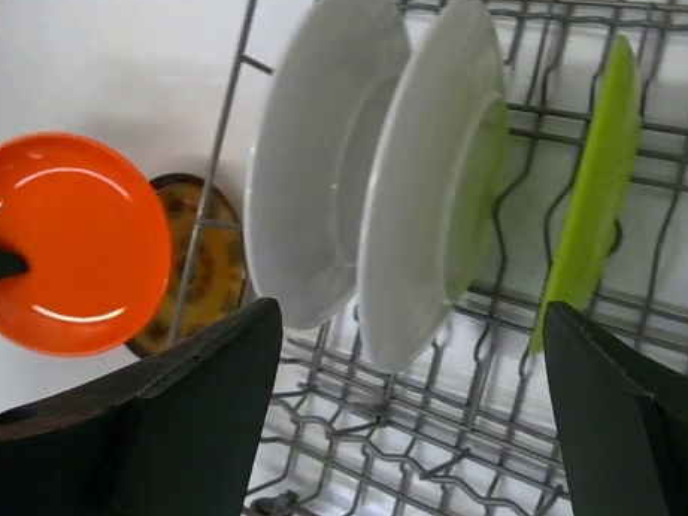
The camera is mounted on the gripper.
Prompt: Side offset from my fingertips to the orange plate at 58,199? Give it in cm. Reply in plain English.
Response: The arm's lateral step to align the jaws with the orange plate at 58,199 is 25.1 centimeters left.

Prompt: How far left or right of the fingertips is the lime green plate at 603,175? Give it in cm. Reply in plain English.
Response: The left/right displacement of the lime green plate at 603,175 relative to the tool tip is 7.0 centimeters right.

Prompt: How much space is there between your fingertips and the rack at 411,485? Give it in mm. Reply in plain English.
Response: Measured at the fingertips, my distance to the rack at 411,485 is 265 millimeters.

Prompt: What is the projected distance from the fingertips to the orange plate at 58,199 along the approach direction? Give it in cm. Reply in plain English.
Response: Only counting the approach direction, the orange plate at 58,199 is forward of the fingertip plane by 19.3 centimeters.

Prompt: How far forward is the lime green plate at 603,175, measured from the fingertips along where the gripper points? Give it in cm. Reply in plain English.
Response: Counting only the direction the gripper points, the lime green plate at 603,175 is ahead of the jaw tips by 8.0 centimeters.

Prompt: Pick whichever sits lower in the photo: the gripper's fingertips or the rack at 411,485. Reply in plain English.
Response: In the photo, the rack at 411,485 appears lower than the gripper's fingertips.

